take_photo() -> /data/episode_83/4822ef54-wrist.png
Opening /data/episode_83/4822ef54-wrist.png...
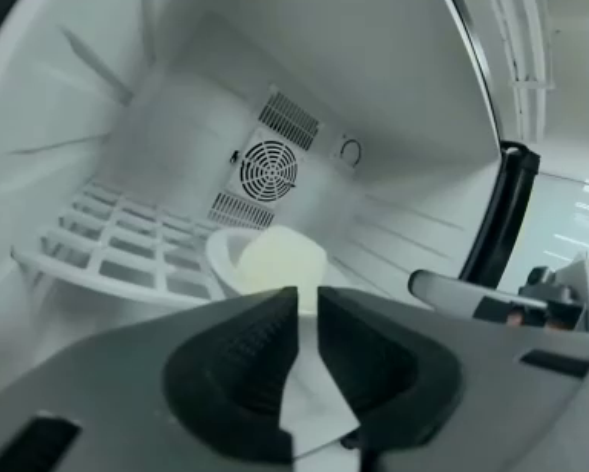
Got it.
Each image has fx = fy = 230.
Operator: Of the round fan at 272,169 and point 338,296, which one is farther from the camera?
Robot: The round fan at 272,169, by depth.
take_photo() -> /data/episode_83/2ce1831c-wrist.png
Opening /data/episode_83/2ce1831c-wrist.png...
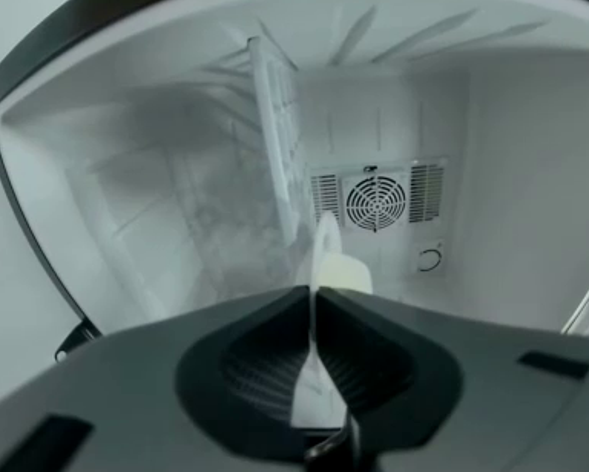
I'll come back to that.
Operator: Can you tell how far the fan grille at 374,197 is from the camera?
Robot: The camera is 28.4 centimeters from the fan grille at 374,197.
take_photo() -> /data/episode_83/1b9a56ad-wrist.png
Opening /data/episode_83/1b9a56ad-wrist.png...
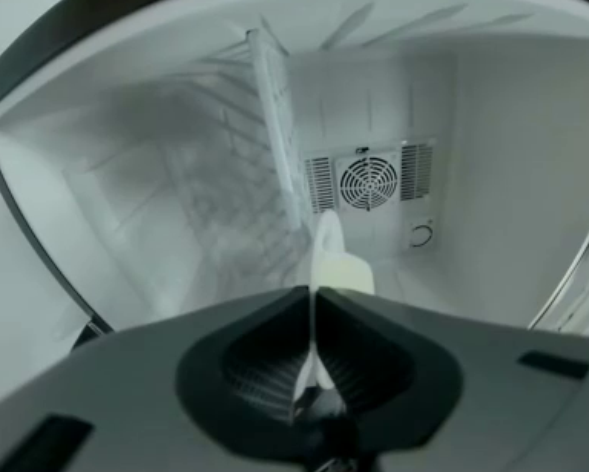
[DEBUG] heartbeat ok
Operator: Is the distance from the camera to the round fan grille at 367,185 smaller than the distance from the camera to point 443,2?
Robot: no
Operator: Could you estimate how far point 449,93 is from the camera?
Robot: Close to 21.5 centimeters.
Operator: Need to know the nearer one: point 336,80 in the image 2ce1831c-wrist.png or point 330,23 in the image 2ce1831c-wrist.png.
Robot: It's point 330,23 in the image 2ce1831c-wrist.png.
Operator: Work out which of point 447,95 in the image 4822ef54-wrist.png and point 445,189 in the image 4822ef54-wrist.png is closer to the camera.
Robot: Point 447,95 in the image 4822ef54-wrist.png, I think.
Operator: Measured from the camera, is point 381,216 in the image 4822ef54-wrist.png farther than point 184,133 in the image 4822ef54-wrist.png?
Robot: yes
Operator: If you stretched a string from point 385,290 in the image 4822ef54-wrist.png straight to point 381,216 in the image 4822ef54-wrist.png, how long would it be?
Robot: Straight line: 11.1 centimeters.
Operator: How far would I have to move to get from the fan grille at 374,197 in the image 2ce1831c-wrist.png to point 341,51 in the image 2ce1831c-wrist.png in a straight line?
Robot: Best guess: 19.7 centimeters.
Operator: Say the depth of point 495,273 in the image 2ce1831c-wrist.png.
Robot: Roughly 23.5 centimeters from the viewpoint.
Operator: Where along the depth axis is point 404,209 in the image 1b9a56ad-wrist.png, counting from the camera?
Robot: 33.3 centimeters.
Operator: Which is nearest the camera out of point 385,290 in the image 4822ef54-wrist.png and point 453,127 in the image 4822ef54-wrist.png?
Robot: Looks like point 453,127 in the image 4822ef54-wrist.png.
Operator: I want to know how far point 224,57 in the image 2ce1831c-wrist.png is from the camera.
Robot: I'd say 9.4 centimeters.
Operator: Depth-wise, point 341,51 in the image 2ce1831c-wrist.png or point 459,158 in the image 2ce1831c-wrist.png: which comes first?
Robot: Going with point 341,51 in the image 2ce1831c-wrist.png.
